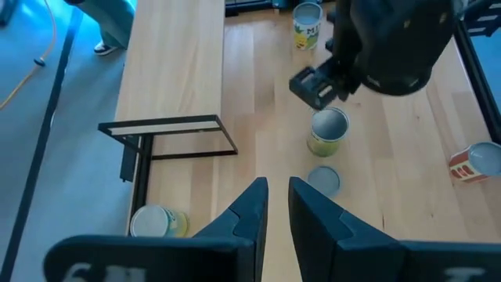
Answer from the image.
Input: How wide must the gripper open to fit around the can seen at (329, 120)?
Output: 0.059 metres or so.
